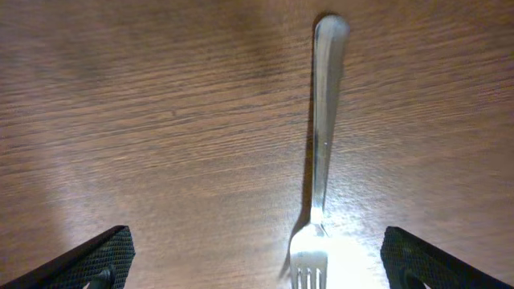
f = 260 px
Before grasping the metal handle, what lateral and vertical alignment move is needed? right: 4.2 centimeters / up: 6.6 centimeters
How far ahead of the fingertips is the metal handle, measured along the gripper's pointing direction? 8.4 centimeters
